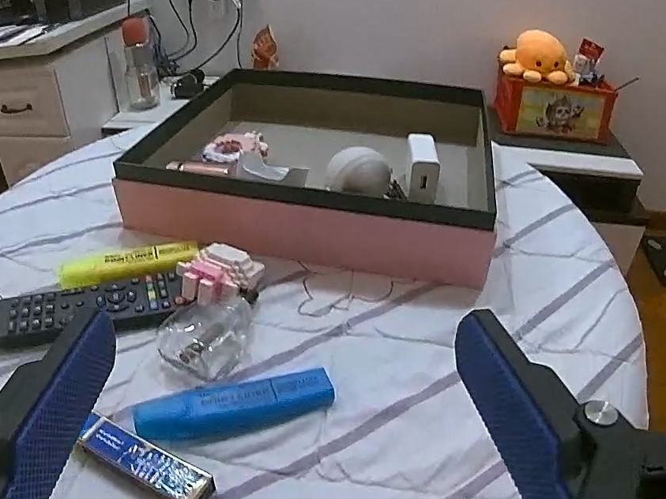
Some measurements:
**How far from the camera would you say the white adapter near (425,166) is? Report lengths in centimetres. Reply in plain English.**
The white adapter near (425,166) is at a depth of 36.9 cm.

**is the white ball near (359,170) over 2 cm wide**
Yes

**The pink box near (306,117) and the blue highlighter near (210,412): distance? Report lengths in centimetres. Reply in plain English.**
Taking depth into account, the pink box near (306,117) and the blue highlighter near (210,412) are 36.6 cm apart.

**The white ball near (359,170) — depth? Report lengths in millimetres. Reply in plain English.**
The white ball near (359,170) has a depth from the camera of 316 mm.

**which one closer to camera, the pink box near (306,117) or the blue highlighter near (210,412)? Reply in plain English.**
In this photo, of the pink box near (306,117) and the blue highlighter near (210,412), the one closer to the camera is the blue highlighter.

